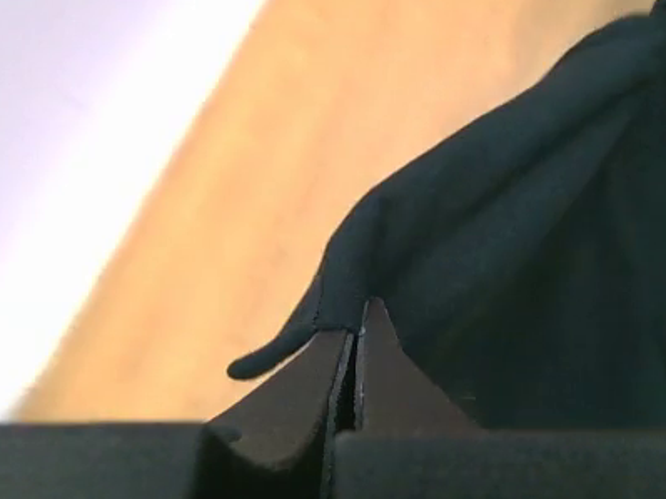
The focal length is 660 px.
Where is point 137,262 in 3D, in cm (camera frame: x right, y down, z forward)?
(-17.1, 1.1, 59.1)

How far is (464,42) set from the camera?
56.8cm

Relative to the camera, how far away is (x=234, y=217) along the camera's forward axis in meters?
0.580

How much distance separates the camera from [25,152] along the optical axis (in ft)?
1.675

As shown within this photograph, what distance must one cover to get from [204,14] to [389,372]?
569 mm

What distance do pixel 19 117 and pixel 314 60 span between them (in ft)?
0.829

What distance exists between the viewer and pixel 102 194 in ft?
1.930

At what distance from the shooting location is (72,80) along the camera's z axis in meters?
0.521

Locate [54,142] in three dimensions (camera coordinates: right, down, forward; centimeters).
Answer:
(-21.8, -8.4, 52.8)

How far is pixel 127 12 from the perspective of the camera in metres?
0.535

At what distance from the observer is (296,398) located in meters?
0.089

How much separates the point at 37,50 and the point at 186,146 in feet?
0.519

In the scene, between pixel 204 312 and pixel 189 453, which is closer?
pixel 189 453

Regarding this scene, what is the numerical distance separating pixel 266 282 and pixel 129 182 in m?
0.167

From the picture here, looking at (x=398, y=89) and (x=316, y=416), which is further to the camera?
(x=398, y=89)

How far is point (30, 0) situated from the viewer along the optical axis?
46.8 cm

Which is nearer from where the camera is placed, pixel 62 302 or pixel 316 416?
pixel 316 416

